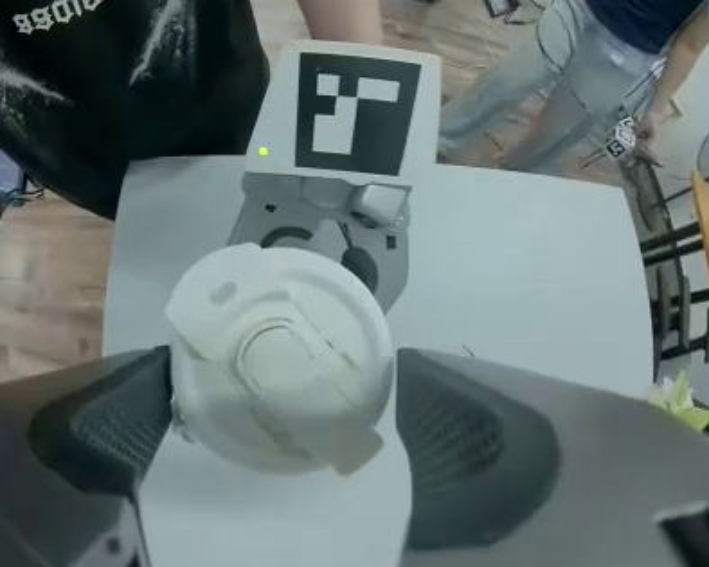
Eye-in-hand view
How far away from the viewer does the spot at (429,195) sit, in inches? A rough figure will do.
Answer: 14
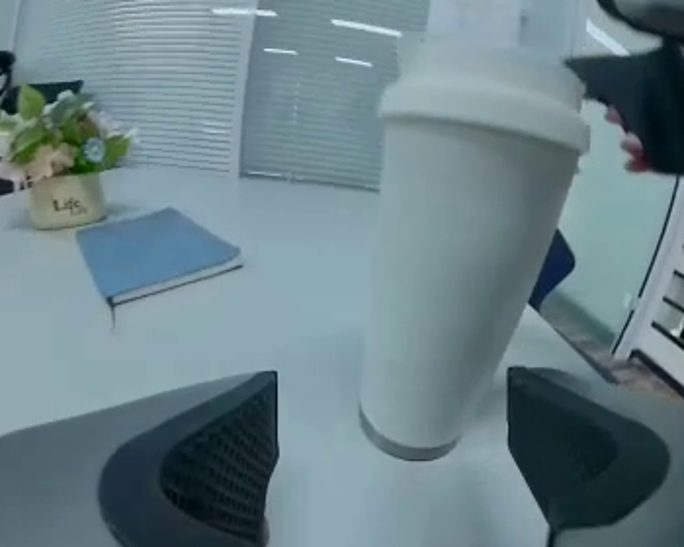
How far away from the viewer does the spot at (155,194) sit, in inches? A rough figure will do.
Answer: 24
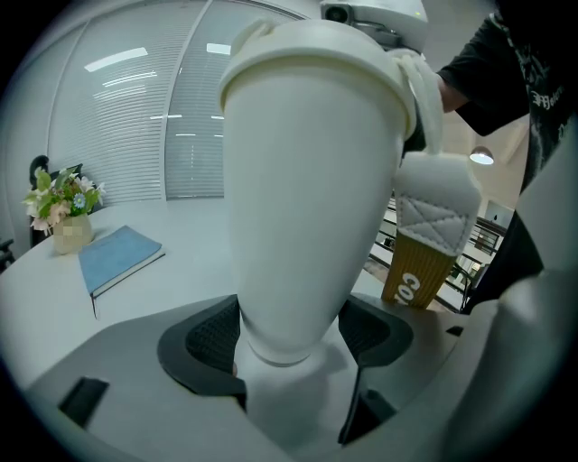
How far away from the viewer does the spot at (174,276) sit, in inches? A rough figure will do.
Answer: 6
